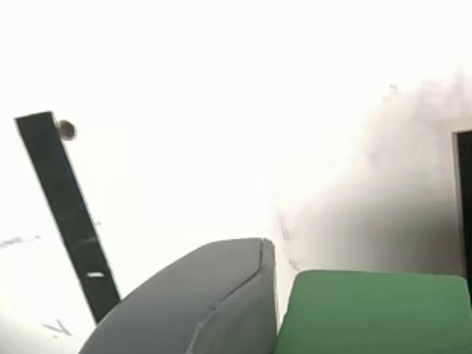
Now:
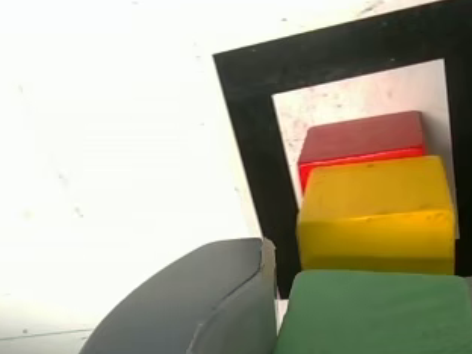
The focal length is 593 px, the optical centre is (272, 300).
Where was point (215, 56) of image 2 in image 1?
[457, 134]
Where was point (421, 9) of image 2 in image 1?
out of view
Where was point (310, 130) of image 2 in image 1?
out of view
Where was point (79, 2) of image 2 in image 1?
[340, 83]
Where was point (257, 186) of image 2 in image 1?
[471, 248]
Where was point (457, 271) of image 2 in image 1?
out of view
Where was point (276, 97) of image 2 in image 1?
out of view
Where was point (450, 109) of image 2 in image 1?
out of view
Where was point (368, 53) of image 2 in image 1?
out of view
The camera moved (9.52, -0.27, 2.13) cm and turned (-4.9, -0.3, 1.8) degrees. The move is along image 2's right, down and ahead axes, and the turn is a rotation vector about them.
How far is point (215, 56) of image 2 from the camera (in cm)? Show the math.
Match in image 1: (457, 134)
Lens distortion: small
With the camera's turn undone = (457, 134) rotated by (4.9, 0.3, -1.8) degrees = (460, 71)
Disparity in x = 460 - 215 = 245 px
Pixels from centre = 460 - 272 = 188 px
Depth = (focal length * move right - pixels from centre * move ahead) / disparity = (593 * 9.52 - 188 * 2.13) / 245 = (5645.36 - 400.44) / 245 = 5244.92 / 245 = 21.4 cm
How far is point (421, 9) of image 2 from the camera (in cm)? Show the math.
Match in image 1: out of view, so can't triangulate
Estimated depth ≈ 19.5 cm
